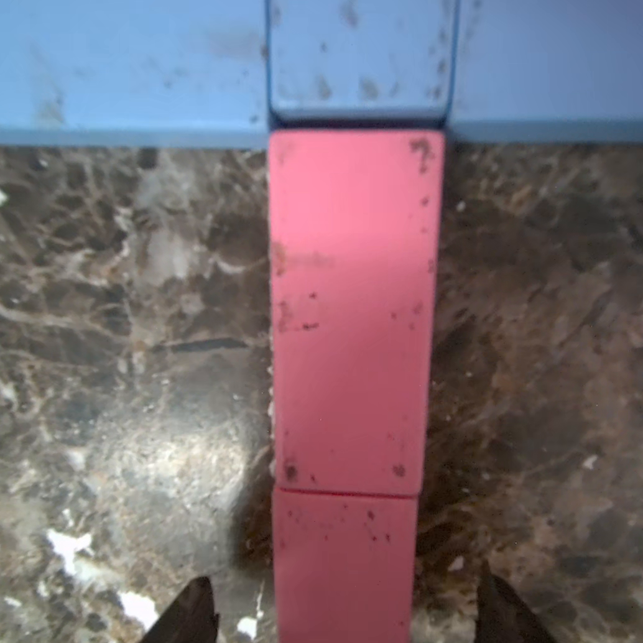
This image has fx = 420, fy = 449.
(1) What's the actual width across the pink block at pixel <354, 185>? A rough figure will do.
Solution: 28 mm.
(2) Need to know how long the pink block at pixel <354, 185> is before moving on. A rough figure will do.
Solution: 60 mm.
